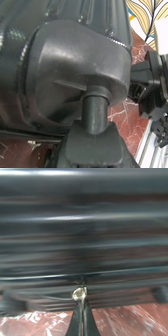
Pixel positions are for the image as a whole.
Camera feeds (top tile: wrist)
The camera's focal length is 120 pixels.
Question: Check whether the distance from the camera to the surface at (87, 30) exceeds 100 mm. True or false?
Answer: False

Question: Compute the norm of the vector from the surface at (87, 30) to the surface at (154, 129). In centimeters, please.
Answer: Approximately 36.3 cm

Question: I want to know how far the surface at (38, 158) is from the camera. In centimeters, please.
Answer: Approximately 22.9 cm

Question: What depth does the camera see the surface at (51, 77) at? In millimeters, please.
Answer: Approximately 71 mm

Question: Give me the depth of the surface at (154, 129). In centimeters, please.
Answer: Approximately 33.5 cm

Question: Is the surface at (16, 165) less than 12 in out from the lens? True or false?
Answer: True

